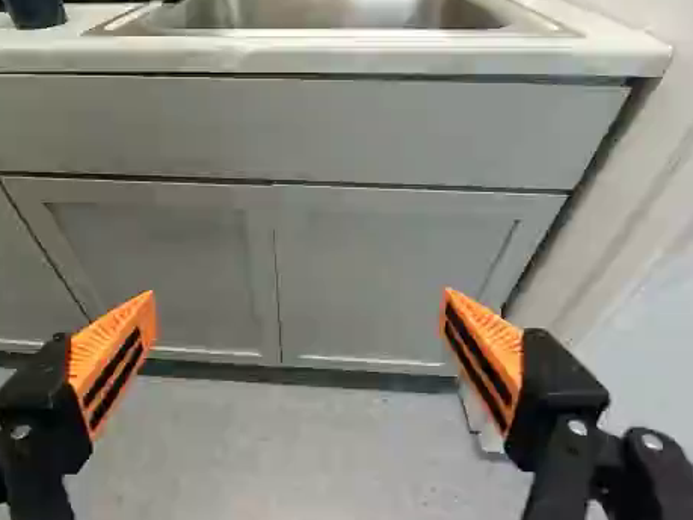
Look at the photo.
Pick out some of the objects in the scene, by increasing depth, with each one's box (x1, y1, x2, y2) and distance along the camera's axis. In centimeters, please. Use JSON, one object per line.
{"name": "gray cabinet", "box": [5, 178, 279, 364], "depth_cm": 67.4}
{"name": "gray cabinet", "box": [273, 186, 565, 373], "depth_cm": 67.6}

